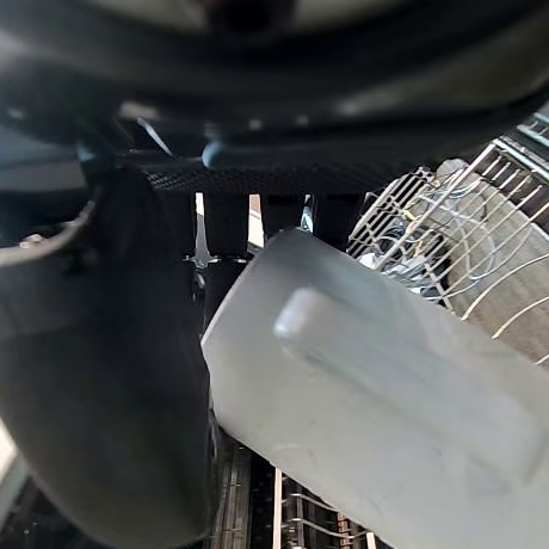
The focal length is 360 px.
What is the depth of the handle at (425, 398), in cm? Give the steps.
Physical size: about 5.2 cm
Endpoints: (354, 520), (469, 325)
Apparent size = sqrt((469 - 354)^2 + (520 - 325)^2) = 226 px
Distance from the camera = focal length * physical size / apparent size = 360 * 5.2 / 226 = 8.3 cm
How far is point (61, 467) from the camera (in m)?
0.06
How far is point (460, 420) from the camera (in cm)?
7.7
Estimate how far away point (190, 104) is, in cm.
5.3
